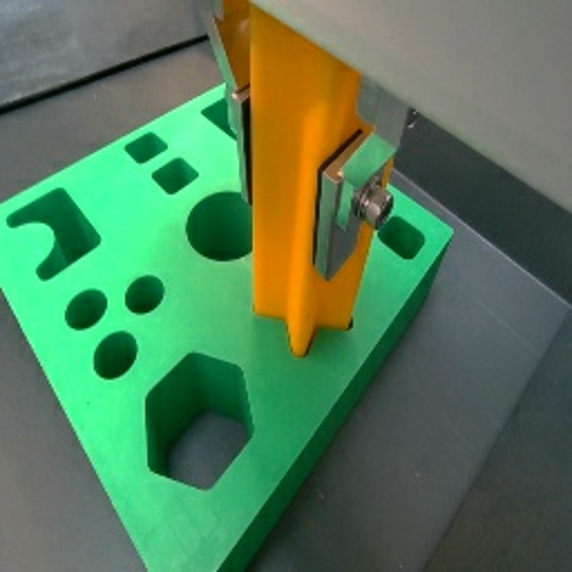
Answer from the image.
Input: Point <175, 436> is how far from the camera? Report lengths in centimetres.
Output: 20.6cm
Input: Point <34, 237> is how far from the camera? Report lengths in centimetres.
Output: 21.9cm
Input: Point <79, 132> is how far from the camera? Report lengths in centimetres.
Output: 36.8cm
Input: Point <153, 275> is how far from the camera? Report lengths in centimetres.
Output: 20.7cm
